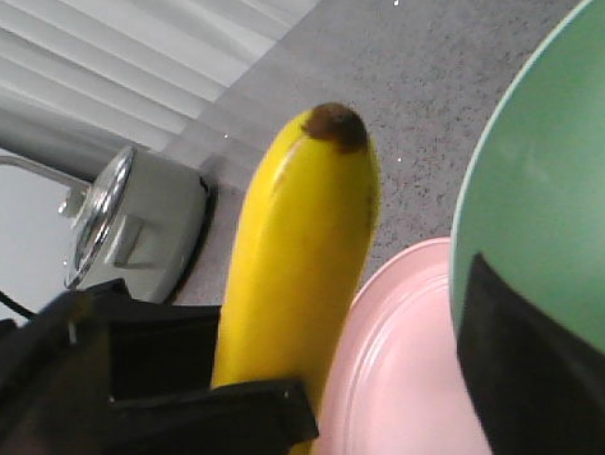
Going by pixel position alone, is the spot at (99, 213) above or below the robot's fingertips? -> Above.
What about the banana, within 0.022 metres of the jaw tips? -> No.
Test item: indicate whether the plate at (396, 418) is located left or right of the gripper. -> right
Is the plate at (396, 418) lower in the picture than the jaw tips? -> Yes.
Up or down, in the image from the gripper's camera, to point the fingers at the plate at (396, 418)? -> down
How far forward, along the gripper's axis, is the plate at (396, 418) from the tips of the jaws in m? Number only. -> 0.209
